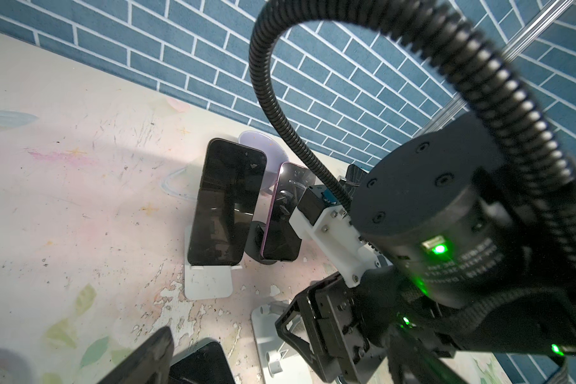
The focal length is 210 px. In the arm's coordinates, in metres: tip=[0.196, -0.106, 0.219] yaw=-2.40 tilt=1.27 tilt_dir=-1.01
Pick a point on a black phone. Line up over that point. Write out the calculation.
Black phone: pixel (204, 367)
Going straight down, the gripper lands: below the image
Offset right in the image ≈ 0.022 m
Offset up in the image ≈ 0.022 m
Image right, in the arm's axes = (cos(yaw), sin(yaw)) = (cos(-2.40), sin(-2.40)) = (-0.737, -0.675)
Image up, in the arm's axes = (-sin(yaw), cos(yaw)) = (0.675, -0.737)
Move = offset right × image right + offset up × image up = 0.022 × (-0.737, -0.675) + 0.022 × (0.675, -0.737) = (-0.001, -0.031) m
Target = tip + move = (0.196, -0.106) + (-0.001, -0.031) = (0.195, -0.137) m
Distance to move = √((-0.001)² + (-0.031)²) = 0.031 m
Already lined up (within 0.02 m)? 0.031 ≥ 0.02, so no
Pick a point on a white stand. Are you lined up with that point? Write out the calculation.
White stand: pixel (283, 363)
Going straight down, the gripper lands: below the image
Offset right in the image ≈ 0.129 m
Offset up in the image ≈ 0.033 m
Image right, in the arm's axes = (cos(yaw), sin(yaw)) = (cos(-2.40), sin(-2.40)) = (-0.737, -0.675)
Image up, in the arm's axes = (-sin(yaw), cos(yaw)) = (0.675, -0.737)
Move = offset right × image right + offset up × image up = 0.129 × (-0.737, -0.675) + 0.033 × (0.675, -0.737) = (-0.073, -0.111) m
Target = tip + move = (0.196, -0.106) + (-0.073, -0.111) = (0.123, -0.217) m
Distance to move = √((-0.073)² + (-0.111)²) = 0.133 m
Lined up (within 0.02 m)? 0.133 ≥ 0.02, so no
